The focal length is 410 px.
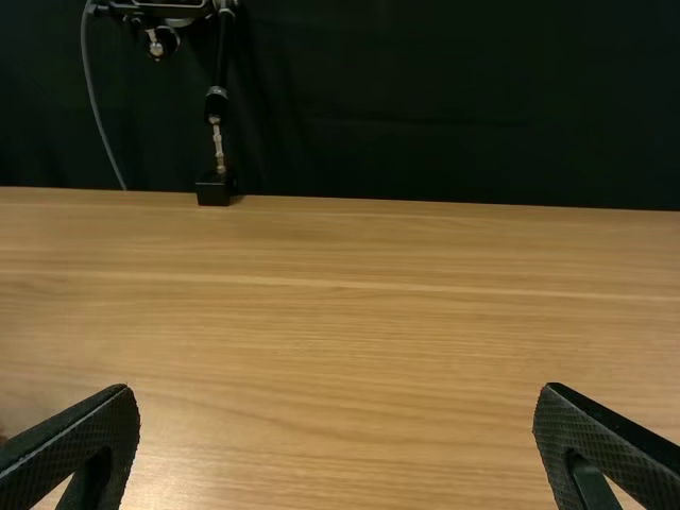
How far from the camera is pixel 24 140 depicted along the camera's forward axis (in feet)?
2.362

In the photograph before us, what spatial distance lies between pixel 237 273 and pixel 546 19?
0.538 m

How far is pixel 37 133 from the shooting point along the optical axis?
711 millimetres

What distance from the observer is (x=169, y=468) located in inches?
9.76

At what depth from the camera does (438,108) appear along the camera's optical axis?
0.631 m

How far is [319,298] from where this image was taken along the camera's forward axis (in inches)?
15.84

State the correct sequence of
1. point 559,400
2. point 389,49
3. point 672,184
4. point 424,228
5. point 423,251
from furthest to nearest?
point 672,184, point 389,49, point 424,228, point 423,251, point 559,400

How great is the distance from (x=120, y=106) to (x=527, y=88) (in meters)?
0.642

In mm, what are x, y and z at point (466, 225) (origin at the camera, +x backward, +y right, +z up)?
(-544, 176, 41)

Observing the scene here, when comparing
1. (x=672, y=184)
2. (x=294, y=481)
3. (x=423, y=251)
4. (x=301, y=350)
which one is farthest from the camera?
(x=672, y=184)

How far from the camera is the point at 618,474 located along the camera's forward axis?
0.220 feet

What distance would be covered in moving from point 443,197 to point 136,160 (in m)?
0.534

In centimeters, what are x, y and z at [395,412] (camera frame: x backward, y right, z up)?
(-28.5, 4.3, -10.8)

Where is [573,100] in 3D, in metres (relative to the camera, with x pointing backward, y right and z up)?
(-0.601, 0.353, 0.231)

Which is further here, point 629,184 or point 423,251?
point 629,184

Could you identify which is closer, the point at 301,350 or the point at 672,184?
the point at 301,350

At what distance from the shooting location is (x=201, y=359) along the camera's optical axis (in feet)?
1.076

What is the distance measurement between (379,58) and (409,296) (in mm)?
391

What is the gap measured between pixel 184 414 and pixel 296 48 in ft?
1.779

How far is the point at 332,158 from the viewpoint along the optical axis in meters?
0.687

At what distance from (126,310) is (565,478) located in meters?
0.384

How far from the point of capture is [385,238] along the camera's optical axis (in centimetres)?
51.1

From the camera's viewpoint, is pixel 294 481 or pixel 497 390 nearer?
pixel 294 481
